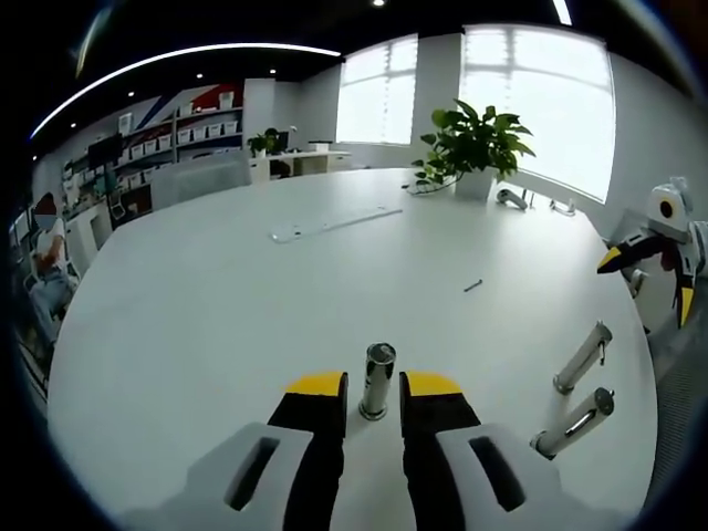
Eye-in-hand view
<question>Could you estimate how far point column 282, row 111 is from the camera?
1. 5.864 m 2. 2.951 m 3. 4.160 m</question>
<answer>3. 4.160 m</answer>
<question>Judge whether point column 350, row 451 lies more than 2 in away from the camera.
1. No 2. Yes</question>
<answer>2. Yes</answer>
